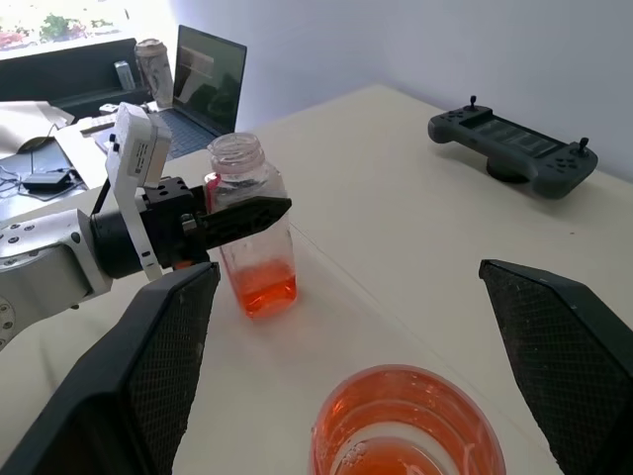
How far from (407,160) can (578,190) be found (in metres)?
0.220

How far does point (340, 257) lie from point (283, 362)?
0.454 ft

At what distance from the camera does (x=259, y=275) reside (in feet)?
1.068

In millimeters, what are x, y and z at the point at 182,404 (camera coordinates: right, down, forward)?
(-25, 32, 75)

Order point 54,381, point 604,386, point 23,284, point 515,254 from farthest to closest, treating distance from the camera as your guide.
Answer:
point 515,254 > point 54,381 > point 23,284 > point 604,386

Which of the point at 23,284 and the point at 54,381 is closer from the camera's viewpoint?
the point at 23,284

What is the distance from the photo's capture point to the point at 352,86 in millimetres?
868

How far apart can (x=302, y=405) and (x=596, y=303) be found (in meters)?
0.267

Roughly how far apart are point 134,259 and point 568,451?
0.251 m

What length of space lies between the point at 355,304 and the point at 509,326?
0.290 meters

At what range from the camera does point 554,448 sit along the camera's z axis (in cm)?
7.3

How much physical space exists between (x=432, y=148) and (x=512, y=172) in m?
0.130

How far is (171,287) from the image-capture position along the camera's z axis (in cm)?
7.9

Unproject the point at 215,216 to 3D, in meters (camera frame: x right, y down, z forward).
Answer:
(-0.066, -0.015, 0.268)

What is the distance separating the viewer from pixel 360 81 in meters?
0.845

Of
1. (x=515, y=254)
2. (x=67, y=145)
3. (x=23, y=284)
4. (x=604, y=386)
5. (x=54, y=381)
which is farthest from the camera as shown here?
(x=67, y=145)

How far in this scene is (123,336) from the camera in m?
0.065

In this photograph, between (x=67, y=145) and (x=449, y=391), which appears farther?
(x=67, y=145)

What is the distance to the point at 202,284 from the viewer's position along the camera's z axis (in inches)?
3.54

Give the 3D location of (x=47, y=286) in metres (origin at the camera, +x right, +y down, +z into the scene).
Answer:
(-0.161, 0.029, 0.237)

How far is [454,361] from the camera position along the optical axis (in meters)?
0.323

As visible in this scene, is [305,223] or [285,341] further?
[305,223]

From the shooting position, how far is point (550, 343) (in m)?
0.075
